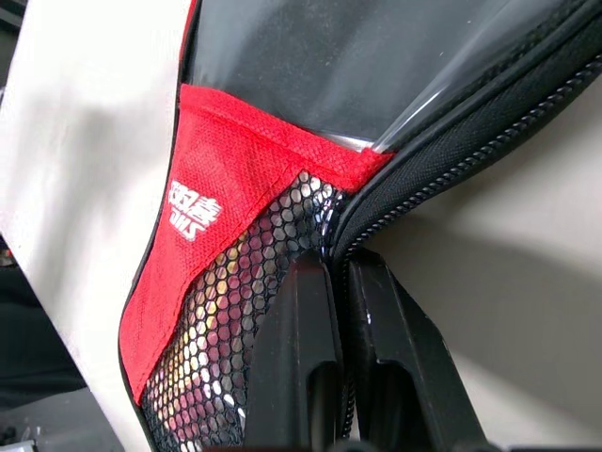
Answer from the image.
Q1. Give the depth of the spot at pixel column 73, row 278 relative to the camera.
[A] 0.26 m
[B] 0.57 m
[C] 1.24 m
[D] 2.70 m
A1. [A] 0.26 m

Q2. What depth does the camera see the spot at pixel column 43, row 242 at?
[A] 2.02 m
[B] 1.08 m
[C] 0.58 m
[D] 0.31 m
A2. [D] 0.31 m

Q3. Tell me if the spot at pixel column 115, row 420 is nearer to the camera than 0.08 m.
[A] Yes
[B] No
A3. [B] No

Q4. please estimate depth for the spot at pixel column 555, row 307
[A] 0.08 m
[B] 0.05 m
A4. [A] 0.08 m

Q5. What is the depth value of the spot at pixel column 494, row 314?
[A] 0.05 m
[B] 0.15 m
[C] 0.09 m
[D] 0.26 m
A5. [C] 0.09 m

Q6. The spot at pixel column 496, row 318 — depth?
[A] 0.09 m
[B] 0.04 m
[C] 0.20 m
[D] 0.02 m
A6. [A] 0.09 m

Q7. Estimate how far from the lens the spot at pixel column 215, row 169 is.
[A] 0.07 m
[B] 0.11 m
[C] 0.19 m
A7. [B] 0.11 m

